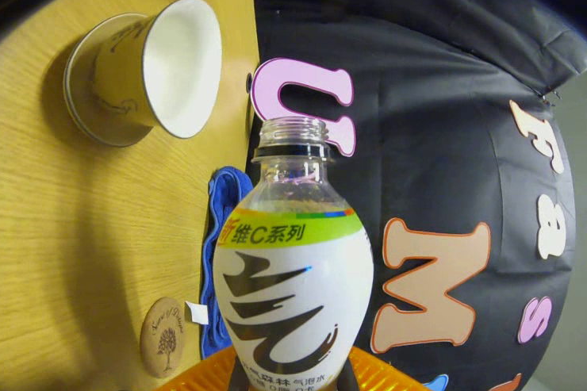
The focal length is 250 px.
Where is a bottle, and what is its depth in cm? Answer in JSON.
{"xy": [293, 259], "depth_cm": 7.4}
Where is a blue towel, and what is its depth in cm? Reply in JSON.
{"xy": [230, 185], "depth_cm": 43.9}
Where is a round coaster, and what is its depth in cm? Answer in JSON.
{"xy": [163, 320], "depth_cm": 24.9}
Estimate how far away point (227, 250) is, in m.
0.080
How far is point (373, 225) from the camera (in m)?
0.586
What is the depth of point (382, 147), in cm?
56.4
